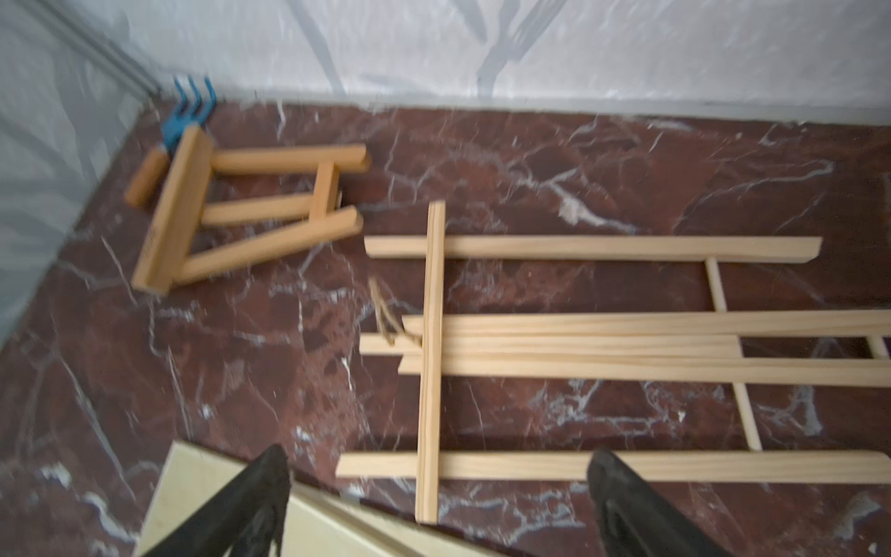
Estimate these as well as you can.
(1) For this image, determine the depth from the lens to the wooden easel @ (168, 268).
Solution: Somewhere near 34.1 cm.
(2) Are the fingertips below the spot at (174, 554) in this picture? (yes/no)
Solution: No.
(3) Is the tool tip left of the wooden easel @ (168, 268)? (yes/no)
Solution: no
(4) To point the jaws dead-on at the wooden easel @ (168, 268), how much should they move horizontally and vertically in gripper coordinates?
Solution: Go 29.4 cm to the left and 5.3 cm down.
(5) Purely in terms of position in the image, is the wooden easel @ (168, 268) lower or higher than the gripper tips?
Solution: In the image, the wooden easel @ (168, 268) appears higher than the gripper tips.
